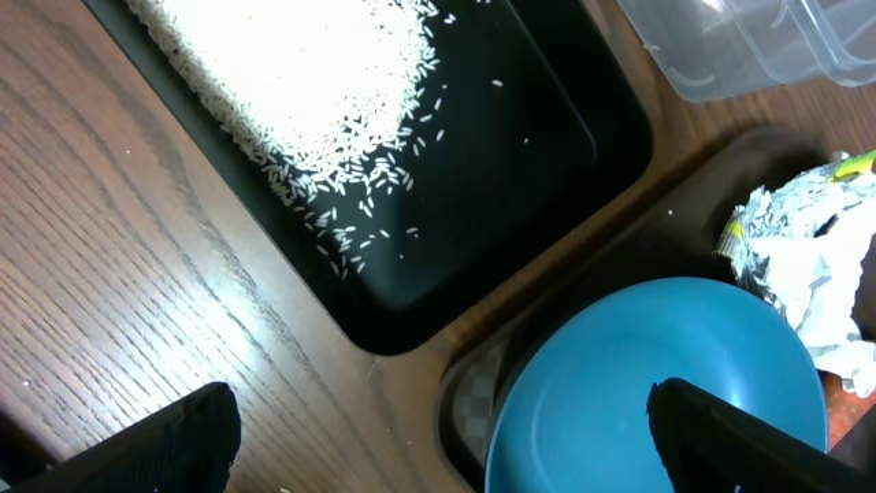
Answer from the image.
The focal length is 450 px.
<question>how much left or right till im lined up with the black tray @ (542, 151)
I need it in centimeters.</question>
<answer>5.9 centimeters right</answer>
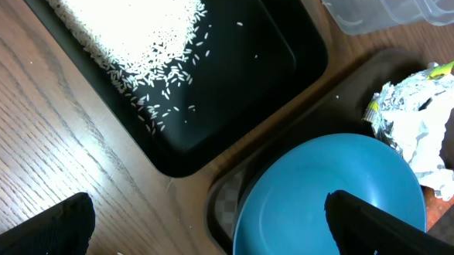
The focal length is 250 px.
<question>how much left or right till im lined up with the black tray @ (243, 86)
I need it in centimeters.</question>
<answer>3.5 centimeters right</answer>
